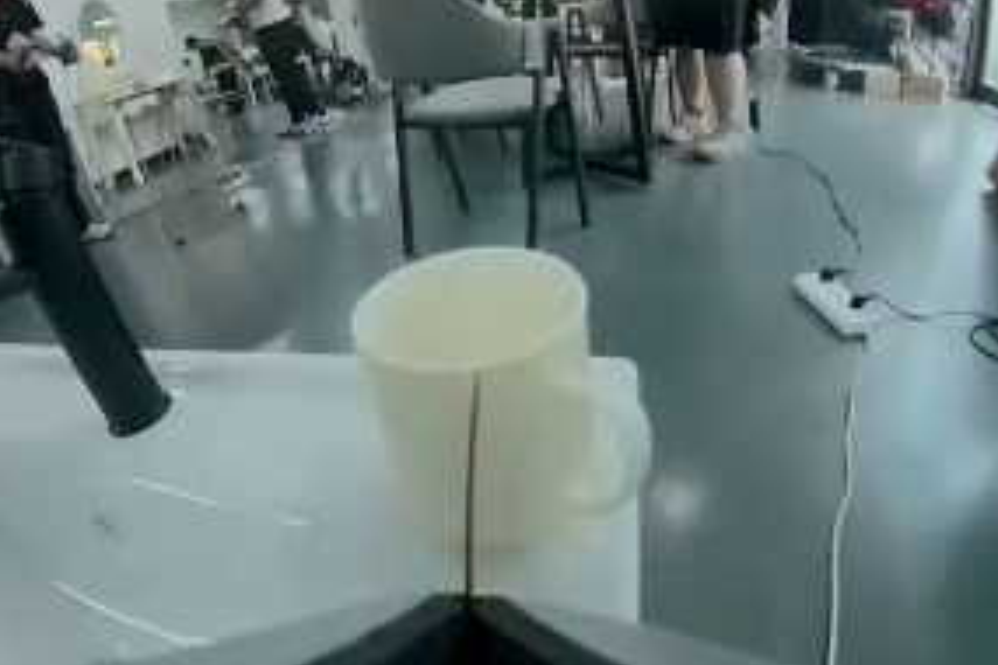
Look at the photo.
Input: The cream mug — how long is it?
Output: 11.4 cm
Input: How do the cream mug and the white sink basin at [194, 512] compare, which is closer to the camera?
Output: the cream mug
Input: Check whether the width of the cream mug is under 9.6 cm. True or false?
Output: true
Input: Now find how far the cream mug at [481, 320] is from the white sink basin at [194, 512].
Output: 19.1 cm
